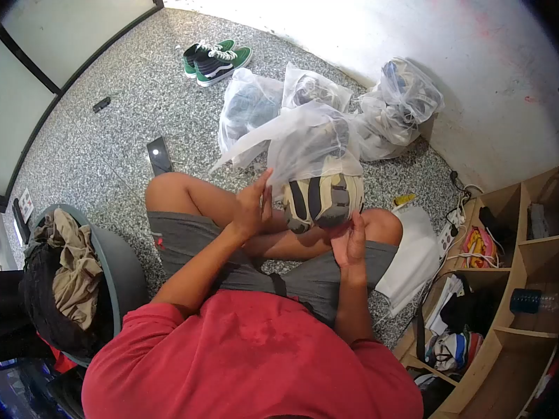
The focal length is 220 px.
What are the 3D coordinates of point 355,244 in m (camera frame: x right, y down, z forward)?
(0.145, 0.066, 0.390)

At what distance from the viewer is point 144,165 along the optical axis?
26.62 inches

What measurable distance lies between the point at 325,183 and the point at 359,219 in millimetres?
91

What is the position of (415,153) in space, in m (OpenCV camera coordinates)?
(0.629, -0.259, 0.819)

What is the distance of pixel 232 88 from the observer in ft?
2.244

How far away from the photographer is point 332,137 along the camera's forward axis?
0.371 meters

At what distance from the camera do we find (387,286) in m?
0.648

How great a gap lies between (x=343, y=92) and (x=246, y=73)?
0.383m

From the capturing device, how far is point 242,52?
0.743m

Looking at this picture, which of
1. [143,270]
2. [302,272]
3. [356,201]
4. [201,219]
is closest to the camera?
[356,201]

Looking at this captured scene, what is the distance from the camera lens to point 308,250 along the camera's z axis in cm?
58.8

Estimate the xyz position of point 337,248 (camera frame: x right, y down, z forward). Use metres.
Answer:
(0.125, 0.082, 0.441)

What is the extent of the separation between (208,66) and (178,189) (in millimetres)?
544

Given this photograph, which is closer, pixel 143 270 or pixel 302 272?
pixel 302 272

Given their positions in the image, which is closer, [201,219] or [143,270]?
[201,219]

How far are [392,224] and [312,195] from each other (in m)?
0.268

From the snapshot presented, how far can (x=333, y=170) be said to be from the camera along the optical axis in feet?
1.202

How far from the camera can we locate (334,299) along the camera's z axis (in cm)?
48.7

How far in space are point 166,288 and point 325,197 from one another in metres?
0.363

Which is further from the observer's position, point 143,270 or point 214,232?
point 143,270

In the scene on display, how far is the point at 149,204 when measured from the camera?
1.538 ft

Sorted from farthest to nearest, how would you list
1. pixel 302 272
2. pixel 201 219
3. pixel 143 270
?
pixel 143 270 > pixel 302 272 > pixel 201 219

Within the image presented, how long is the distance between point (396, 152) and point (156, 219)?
2.933 ft
